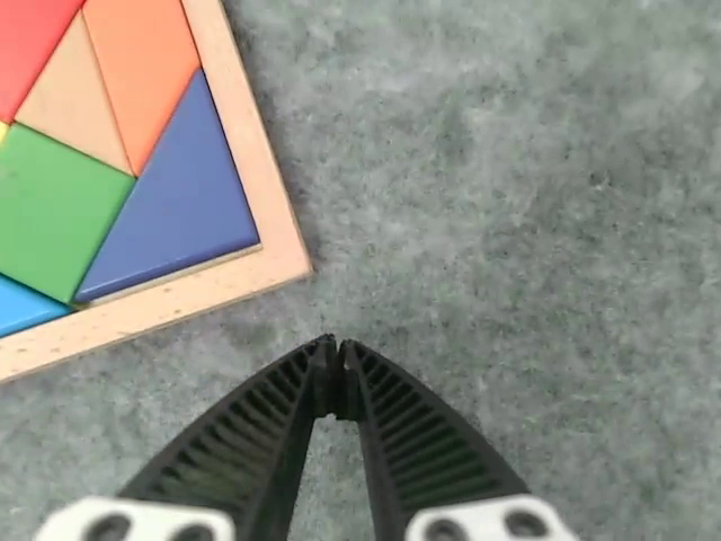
Estimate the real-world distance between the surface at (370,435) and the surface at (63,409). Use a full sentence.
The Euclidean distance from the surface at (370,435) to the surface at (63,409) measures 8.8 centimeters.
the camera and the surface at (63,409) less than 21 centimeters apart?
Yep.
whether the surface at (370,435) is farther from the viewer than the surface at (122,92)
Nope.
the depth at the surface at (497,433)? Use a full sentence.
The estimated depth of the surface at (497,433) from the camera is 13.2 centimeters.
